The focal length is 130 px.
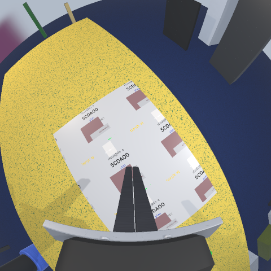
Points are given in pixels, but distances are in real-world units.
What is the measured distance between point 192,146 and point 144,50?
1588 mm

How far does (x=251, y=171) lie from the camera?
3.147 ft

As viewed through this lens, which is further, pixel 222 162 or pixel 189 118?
pixel 222 162

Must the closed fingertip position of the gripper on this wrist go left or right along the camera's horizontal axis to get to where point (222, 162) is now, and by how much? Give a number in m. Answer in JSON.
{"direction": "right", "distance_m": 0.855}

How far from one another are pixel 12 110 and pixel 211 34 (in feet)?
7.581

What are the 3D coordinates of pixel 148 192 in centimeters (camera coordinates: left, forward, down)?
(-2.4, 20.2, 9.8)

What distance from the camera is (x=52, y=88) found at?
0.263 meters

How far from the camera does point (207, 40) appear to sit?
4.435ft

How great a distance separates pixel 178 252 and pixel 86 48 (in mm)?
447

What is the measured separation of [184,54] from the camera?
52.78 inches

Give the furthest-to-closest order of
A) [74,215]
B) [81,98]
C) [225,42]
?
[225,42] → [81,98] → [74,215]

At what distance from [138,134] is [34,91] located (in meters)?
0.329

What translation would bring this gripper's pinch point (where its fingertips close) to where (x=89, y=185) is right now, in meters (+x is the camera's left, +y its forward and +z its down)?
(0.079, 0.073, 0.057)

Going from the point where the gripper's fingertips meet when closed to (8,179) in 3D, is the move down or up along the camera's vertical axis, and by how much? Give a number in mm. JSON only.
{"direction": "down", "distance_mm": 92}

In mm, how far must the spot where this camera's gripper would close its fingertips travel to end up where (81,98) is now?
202

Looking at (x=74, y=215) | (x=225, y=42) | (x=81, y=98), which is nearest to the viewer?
(x=74, y=215)

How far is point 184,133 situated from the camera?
0.743 ft

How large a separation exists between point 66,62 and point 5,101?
0.963ft

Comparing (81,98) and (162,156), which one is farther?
(81,98)

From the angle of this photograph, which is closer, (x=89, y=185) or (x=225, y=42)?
(x=89, y=185)

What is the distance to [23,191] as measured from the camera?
0.651 ft

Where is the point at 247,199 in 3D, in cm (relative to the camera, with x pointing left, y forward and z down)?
(-127.5, 88.7, 70.4)

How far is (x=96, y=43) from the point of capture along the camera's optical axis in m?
0.301

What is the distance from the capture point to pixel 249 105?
1154 millimetres

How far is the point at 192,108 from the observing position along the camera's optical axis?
114.3 cm

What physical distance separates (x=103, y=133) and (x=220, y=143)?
1.228 metres

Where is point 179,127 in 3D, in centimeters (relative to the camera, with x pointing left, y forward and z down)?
(-8.5, 22.9, -1.4)
